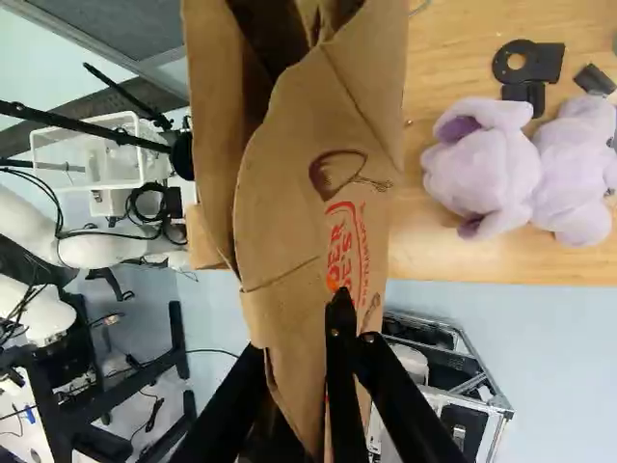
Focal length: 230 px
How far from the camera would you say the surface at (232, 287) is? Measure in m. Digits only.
1.505
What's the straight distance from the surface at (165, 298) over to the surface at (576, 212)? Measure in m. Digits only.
2.085
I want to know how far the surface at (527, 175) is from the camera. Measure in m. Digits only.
0.274
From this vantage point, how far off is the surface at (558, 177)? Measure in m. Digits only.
0.301
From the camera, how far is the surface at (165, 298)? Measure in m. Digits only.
1.693
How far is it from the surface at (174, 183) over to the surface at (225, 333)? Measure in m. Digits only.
1.098
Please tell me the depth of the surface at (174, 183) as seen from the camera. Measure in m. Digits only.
0.889
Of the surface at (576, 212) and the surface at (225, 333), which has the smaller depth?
surface at (576, 212)
